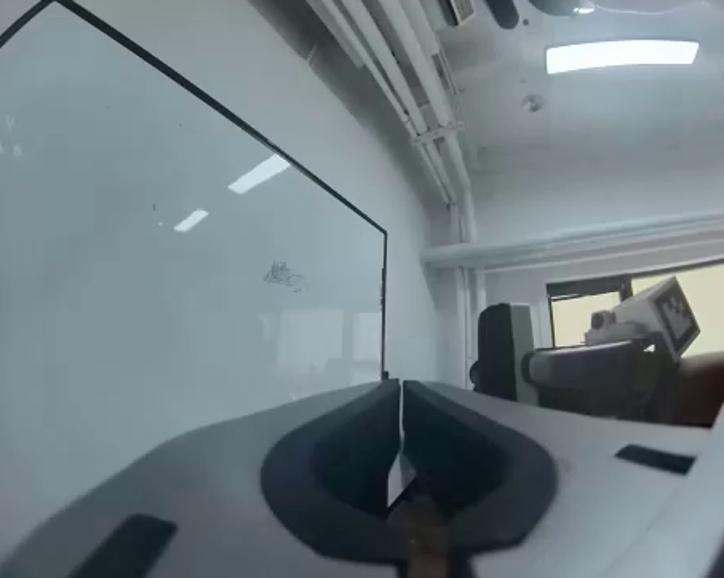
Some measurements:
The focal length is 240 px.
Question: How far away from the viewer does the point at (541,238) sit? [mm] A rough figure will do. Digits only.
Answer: 1794

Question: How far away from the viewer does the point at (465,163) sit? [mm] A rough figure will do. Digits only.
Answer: 2520

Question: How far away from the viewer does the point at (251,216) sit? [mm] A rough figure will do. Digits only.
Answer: 501

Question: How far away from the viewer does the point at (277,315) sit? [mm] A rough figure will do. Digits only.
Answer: 558

